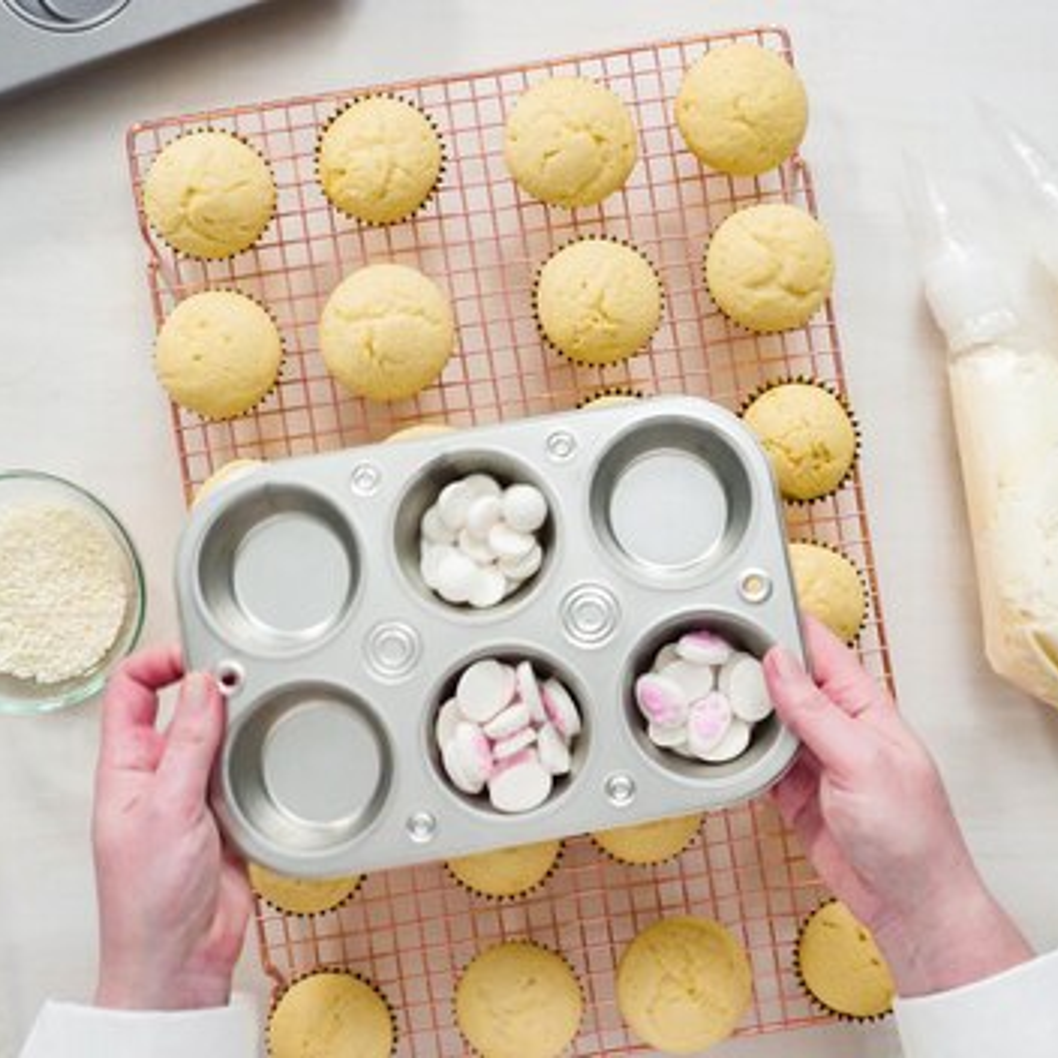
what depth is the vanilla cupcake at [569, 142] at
Estimated at 89.7 centimetres.
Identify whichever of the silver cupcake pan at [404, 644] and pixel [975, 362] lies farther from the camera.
The farther one is pixel [975, 362].
